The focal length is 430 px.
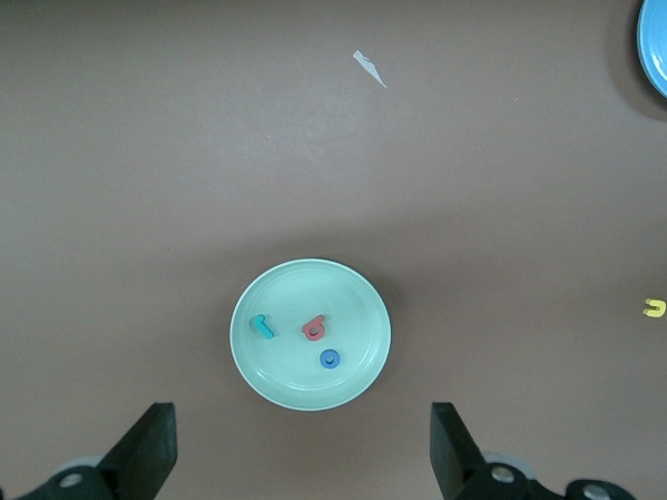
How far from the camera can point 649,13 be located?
0.501 m

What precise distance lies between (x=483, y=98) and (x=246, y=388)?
47.0 cm

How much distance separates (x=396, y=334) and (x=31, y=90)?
524 mm

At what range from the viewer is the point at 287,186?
0.523m

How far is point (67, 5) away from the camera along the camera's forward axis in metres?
0.474

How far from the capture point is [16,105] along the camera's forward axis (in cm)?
49.0

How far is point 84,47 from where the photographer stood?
0.483 metres

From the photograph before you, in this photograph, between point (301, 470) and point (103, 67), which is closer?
point (103, 67)

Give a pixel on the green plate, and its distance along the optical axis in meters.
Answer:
(306, 283), 0.538 meters

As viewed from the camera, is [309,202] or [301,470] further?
[301,470]

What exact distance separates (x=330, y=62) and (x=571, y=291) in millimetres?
423

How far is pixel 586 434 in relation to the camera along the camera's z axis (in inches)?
23.82

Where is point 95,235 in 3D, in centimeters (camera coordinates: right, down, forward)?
(-29.0, -1.8, 52.0)

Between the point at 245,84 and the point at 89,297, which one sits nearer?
the point at 245,84

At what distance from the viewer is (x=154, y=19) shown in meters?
0.482

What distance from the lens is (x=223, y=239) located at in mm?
530

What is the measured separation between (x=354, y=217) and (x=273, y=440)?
12.56 inches

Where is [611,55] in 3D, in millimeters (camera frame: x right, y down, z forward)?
(335, -235, 516)
